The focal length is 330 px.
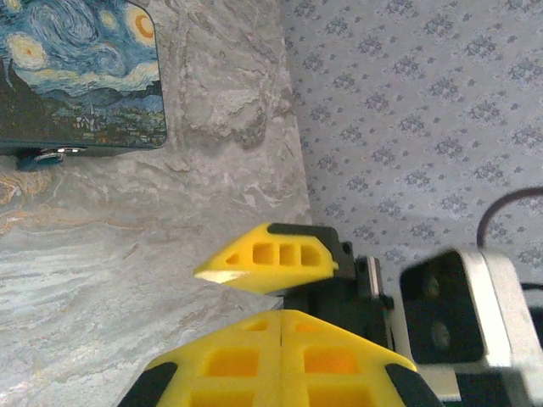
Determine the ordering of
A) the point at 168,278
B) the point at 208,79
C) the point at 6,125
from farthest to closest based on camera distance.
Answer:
the point at 208,79 > the point at 168,278 > the point at 6,125

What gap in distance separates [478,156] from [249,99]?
17.81 inches

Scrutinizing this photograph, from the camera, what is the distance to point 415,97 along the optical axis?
671 mm

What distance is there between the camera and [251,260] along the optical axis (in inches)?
6.08

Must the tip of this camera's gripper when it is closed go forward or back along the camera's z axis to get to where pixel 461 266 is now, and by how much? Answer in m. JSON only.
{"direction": "forward", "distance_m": 0.032}

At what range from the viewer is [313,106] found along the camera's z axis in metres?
0.776

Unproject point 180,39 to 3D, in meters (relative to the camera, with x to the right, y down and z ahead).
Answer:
(-0.128, -0.220, 0.442)

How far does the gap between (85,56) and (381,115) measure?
59.5 centimetres

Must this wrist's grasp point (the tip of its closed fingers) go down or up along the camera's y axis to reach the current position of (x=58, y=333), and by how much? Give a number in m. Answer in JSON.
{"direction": "down", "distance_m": 0.080}

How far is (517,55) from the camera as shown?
1.902 feet

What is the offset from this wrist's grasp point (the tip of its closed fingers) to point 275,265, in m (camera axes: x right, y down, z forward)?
(-0.001, -0.006, 0.064)

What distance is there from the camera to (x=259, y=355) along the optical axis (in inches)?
2.67

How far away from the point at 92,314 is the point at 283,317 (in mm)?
306

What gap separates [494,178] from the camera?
2.095ft

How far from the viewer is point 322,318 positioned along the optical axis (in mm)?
188

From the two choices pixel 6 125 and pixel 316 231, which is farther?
pixel 6 125

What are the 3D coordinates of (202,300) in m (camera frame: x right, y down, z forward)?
(-0.099, 0.131, 0.450)

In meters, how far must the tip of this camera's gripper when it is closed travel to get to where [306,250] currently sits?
0.076

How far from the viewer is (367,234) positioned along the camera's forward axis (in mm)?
782

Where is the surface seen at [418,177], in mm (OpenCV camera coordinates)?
(303, -56, 702)

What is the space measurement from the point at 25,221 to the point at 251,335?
287 mm

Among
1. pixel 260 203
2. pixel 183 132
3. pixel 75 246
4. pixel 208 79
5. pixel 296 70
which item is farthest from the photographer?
pixel 296 70

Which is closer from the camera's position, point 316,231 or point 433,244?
point 316,231

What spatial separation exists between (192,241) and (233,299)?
0.412ft

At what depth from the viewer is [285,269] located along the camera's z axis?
15.7 cm

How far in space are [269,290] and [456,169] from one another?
60.9 cm

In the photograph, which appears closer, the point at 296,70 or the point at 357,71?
the point at 357,71
